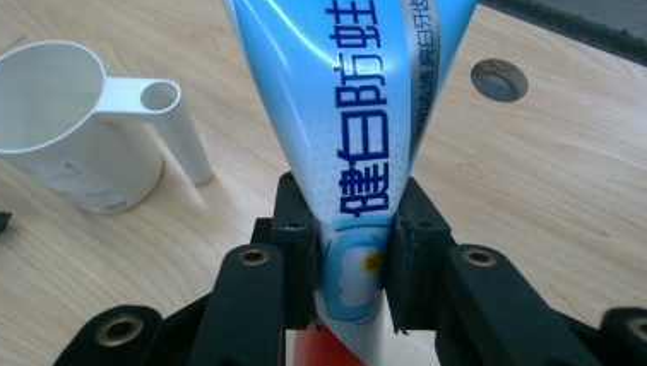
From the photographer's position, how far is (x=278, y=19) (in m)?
0.067

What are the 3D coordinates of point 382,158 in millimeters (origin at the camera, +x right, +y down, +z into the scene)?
(12, -5, 76)

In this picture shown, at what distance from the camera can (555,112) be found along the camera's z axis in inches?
12.47

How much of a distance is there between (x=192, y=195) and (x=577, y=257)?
0.276 metres

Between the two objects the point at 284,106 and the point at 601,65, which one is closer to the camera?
the point at 284,106

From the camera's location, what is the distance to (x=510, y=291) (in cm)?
6.3

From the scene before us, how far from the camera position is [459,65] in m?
0.336

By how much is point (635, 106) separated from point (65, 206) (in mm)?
468

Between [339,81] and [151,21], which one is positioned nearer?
[339,81]

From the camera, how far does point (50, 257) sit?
25.3 centimetres

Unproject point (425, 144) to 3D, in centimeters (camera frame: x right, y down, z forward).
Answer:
(8.1, -3.1, 29.9)

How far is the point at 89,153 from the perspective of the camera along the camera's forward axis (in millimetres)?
197

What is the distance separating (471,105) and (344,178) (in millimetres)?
277

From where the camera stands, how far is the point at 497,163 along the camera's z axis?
294 millimetres

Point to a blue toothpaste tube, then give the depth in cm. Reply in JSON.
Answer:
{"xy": [351, 98], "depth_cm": 7.0}

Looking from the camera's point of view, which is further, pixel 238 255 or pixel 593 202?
pixel 593 202

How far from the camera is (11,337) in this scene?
22.8cm

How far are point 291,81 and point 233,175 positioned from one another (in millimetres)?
222
